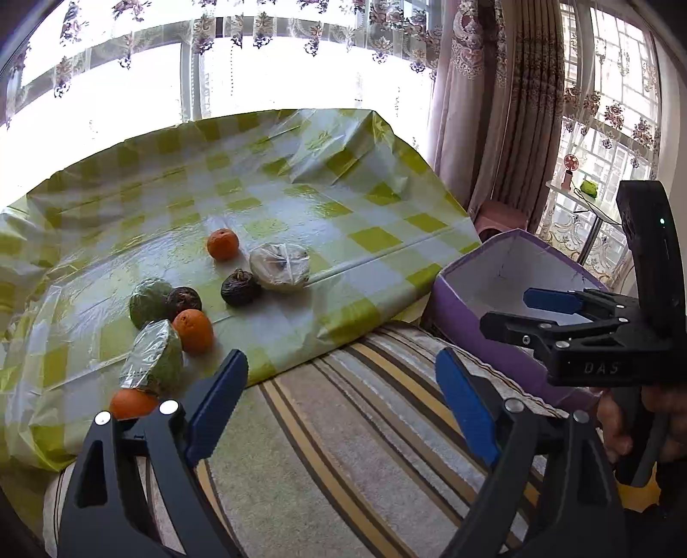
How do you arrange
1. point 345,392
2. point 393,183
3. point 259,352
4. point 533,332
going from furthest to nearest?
point 393,183, point 259,352, point 345,392, point 533,332

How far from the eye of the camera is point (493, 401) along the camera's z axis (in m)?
0.07

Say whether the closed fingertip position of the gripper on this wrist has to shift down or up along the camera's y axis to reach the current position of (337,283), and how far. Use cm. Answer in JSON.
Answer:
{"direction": "up", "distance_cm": 3.4}

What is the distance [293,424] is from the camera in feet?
0.47

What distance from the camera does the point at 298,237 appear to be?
35.3 centimetres

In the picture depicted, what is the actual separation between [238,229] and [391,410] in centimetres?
32.4

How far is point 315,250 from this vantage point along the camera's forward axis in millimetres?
327

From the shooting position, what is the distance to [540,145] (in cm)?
104.7

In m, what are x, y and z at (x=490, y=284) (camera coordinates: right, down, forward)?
(0.294, 0.004, 0.469)

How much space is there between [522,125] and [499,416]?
174.7 cm

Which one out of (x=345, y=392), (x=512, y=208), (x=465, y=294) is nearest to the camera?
(x=345, y=392)

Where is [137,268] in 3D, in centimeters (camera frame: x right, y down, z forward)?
(-28.1, -1.9, 28.4)

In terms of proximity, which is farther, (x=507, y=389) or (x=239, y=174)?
(x=239, y=174)

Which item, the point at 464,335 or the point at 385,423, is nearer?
the point at 385,423

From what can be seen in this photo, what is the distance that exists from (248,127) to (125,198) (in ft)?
1.21

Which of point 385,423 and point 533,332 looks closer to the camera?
point 533,332

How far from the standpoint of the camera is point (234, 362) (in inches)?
3.80

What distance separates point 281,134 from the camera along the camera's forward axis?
1.930ft

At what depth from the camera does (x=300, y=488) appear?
104mm

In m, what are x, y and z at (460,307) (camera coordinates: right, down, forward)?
(0.123, 0.026, 0.255)

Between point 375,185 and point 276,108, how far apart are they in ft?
1.42

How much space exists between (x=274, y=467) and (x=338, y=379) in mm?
84

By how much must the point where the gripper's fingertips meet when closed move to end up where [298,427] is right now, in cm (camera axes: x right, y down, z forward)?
(-2.6, 5.3, 1.2)

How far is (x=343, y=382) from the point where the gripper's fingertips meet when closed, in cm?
6.2

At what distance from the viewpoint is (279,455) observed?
122mm

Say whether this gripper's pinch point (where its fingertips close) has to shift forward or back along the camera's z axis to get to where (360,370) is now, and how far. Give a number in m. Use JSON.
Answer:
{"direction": "forward", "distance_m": 0.063}

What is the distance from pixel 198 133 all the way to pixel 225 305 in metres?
0.55
